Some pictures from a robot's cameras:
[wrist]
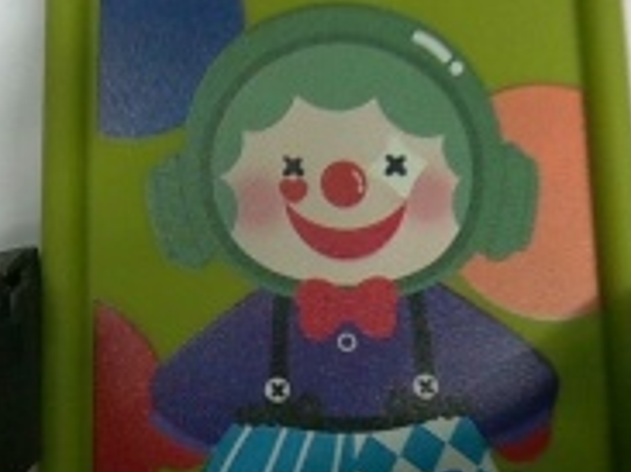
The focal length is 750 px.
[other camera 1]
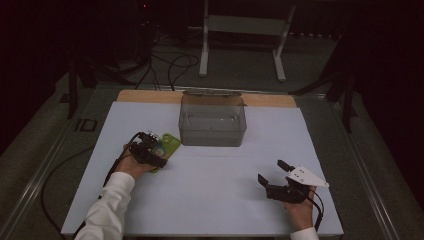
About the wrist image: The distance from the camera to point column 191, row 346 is 0.084 metres.
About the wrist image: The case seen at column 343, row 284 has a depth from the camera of 0.086 metres.
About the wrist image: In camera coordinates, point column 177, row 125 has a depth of 0.089 metres.
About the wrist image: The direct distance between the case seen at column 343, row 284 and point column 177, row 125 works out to 0.027 metres.
